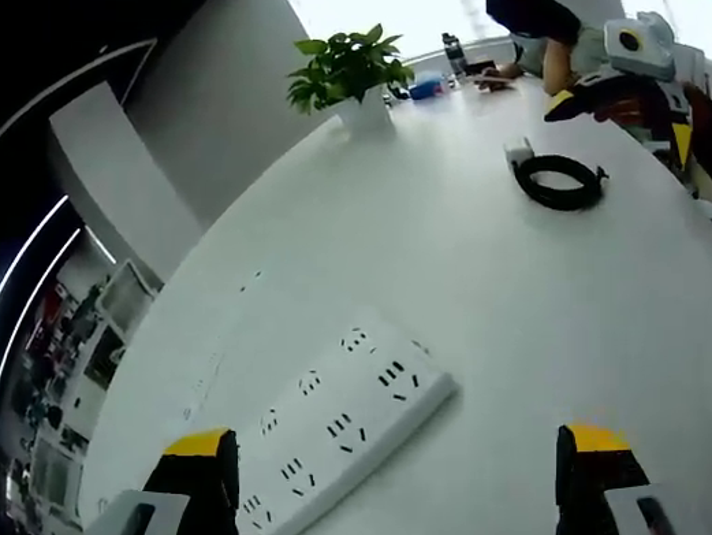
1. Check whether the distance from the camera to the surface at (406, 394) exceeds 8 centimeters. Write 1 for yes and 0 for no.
1
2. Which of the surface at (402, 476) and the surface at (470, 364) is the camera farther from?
the surface at (470, 364)
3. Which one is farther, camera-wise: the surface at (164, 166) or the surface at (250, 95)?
the surface at (164, 166)
